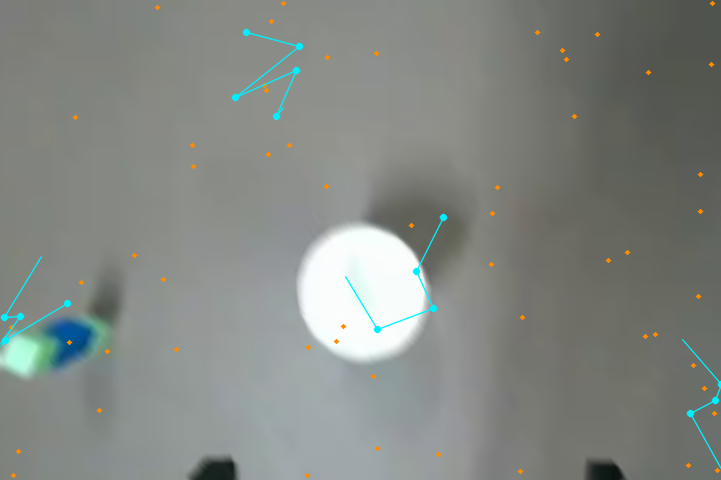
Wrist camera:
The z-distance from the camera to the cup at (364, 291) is 13.3 inches.
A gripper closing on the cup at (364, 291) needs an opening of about 2.9 inches.
